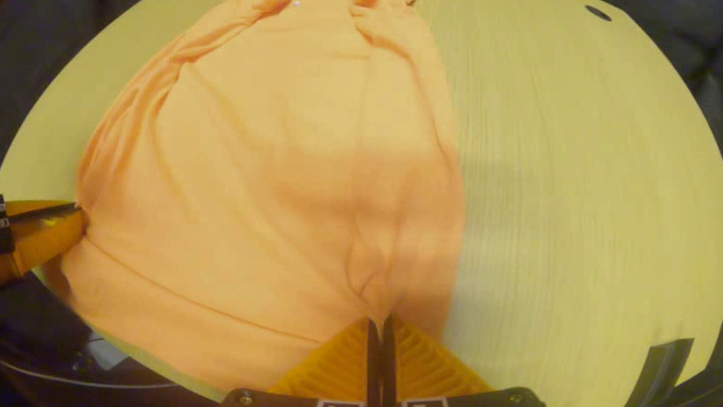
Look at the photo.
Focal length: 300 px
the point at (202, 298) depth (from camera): 14.0 centimetres
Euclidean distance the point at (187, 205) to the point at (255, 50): 16.5 centimetres
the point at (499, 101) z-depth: 18.3 centimetres
